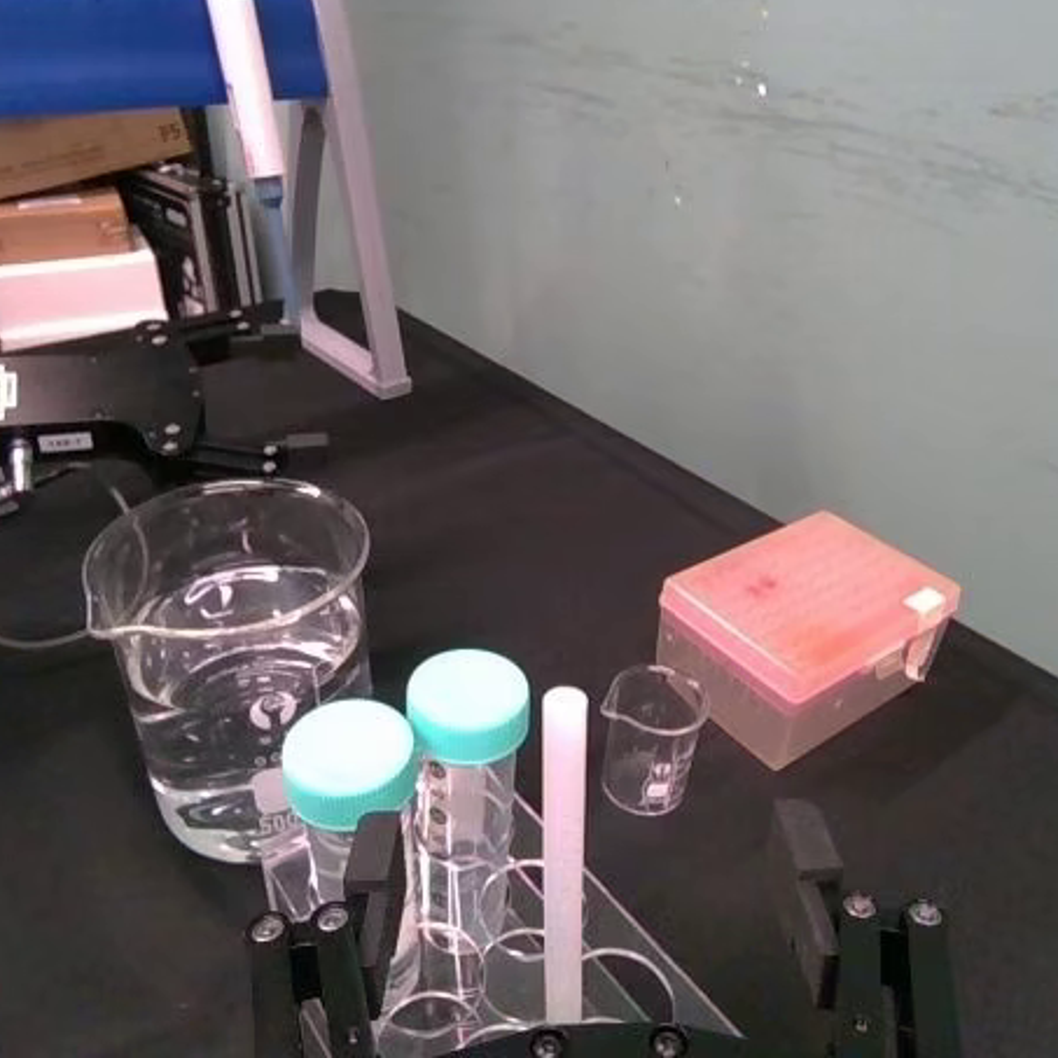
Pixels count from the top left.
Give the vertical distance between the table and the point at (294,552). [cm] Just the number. 9.2
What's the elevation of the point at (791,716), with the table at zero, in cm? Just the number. 3.4
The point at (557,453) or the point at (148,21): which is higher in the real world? point at (148,21)
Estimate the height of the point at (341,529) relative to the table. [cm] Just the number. 11.1
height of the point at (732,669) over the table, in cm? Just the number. 3.6
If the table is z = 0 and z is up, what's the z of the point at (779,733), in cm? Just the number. 2.2
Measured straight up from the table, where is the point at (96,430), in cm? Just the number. 11.2
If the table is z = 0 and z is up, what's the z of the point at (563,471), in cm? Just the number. 0.0
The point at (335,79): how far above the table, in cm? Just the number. 21.5
